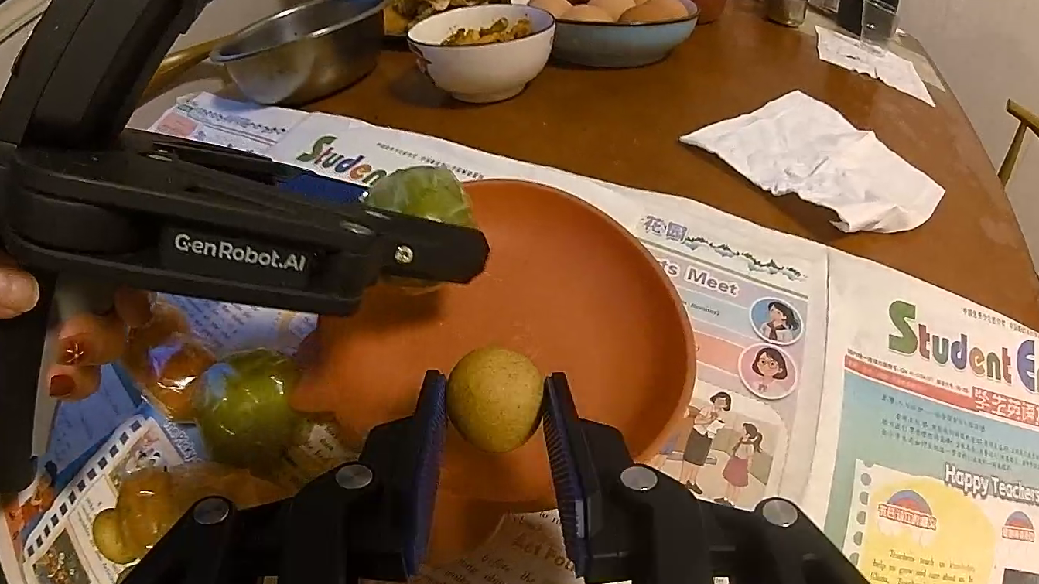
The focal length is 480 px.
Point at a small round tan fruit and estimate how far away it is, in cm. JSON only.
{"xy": [494, 399], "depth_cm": 11.0}
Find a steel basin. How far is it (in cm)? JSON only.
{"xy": [303, 47], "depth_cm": 34.0}
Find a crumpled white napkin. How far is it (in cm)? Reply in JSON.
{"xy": [818, 163], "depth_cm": 26.1}
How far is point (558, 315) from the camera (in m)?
0.197
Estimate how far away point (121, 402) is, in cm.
18.4
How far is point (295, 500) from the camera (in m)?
0.067
